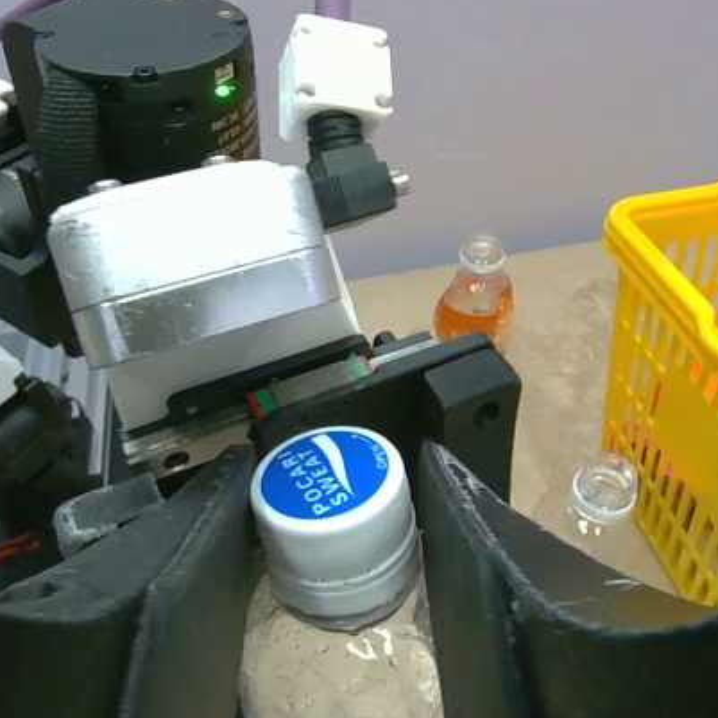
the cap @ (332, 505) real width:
1.1 in
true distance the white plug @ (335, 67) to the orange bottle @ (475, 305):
14.8 in
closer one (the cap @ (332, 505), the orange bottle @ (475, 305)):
the cap
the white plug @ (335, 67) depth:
4.9 in
